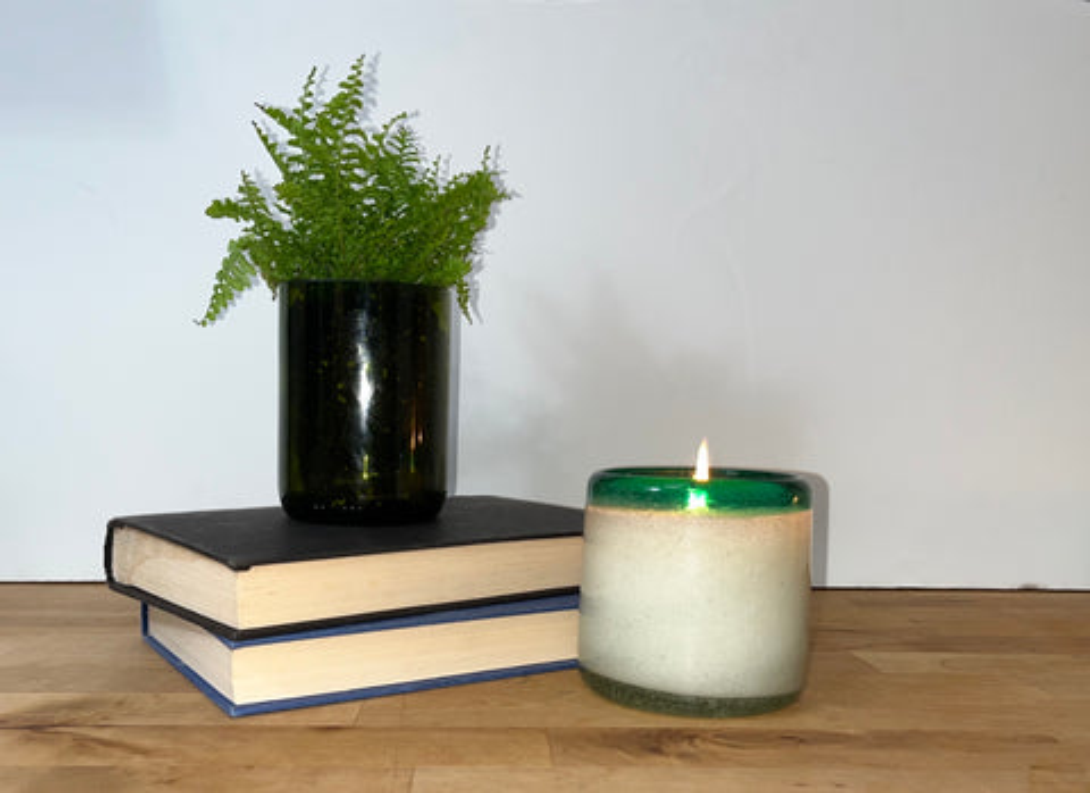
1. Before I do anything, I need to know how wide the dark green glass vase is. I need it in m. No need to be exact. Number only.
0.08
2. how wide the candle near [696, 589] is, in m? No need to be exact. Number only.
0.09
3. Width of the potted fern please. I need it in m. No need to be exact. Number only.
0.12
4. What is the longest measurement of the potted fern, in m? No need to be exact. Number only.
0.21
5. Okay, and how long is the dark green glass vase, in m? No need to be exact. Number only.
0.11
